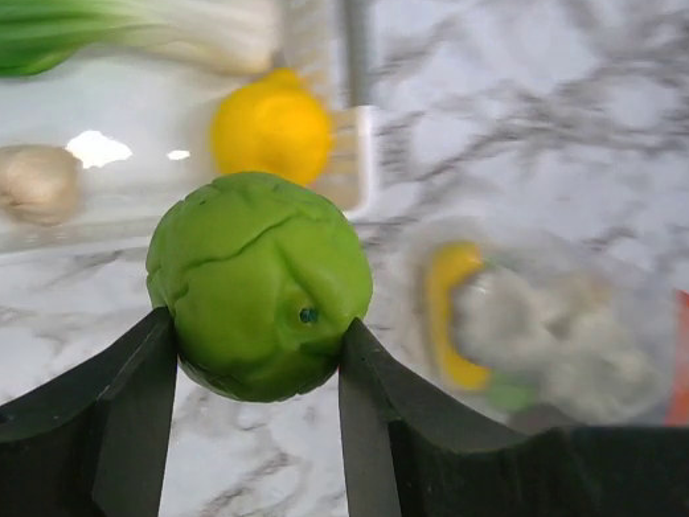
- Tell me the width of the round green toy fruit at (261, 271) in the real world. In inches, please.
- about 2.1 inches
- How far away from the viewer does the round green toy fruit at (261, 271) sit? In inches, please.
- about 4.9 inches
